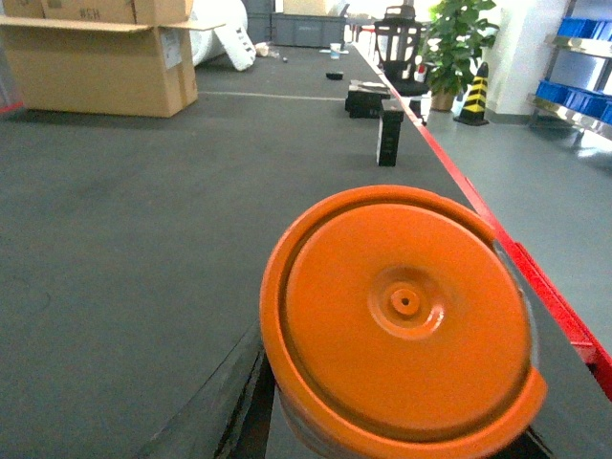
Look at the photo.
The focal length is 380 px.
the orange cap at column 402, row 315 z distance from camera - 2.6 inches.
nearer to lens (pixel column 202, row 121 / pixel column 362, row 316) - Pixel column 362, row 316.
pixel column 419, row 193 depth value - 2.7 inches.
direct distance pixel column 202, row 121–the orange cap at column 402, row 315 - 47.0 inches.
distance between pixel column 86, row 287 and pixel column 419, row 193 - 21.4 inches.
